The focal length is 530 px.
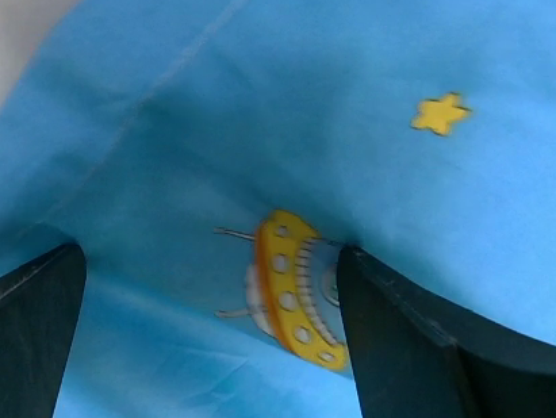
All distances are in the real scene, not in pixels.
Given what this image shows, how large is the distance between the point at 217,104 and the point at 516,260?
0.11m

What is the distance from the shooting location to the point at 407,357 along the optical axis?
0.09 meters

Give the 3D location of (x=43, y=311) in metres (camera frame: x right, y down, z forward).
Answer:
(-0.053, 0.023, 0.115)

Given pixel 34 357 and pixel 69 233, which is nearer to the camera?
pixel 34 357

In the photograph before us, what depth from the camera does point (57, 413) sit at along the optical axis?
164 mm

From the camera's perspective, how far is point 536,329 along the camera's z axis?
0.19m

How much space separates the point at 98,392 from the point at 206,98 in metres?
0.10

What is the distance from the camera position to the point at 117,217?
0.14 meters

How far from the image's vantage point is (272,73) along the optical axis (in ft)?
0.43

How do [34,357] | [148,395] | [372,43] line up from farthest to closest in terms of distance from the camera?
[148,395] > [372,43] > [34,357]

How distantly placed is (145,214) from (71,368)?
57 mm

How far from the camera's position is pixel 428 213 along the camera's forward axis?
0.16 meters

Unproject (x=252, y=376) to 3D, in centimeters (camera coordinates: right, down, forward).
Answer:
(-0.9, 5.5, 17.3)

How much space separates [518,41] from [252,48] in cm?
7.0

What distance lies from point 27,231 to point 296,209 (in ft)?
0.24

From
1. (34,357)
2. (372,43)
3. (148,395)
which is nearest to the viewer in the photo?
(34,357)

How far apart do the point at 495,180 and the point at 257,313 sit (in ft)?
0.26

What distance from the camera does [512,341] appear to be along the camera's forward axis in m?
0.08

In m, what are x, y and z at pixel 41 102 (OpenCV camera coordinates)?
(-0.056, -0.025, 0.119)

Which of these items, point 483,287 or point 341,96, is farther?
point 483,287

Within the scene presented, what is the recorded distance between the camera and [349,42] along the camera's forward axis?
5.14 inches

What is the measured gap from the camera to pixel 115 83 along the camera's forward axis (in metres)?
0.12
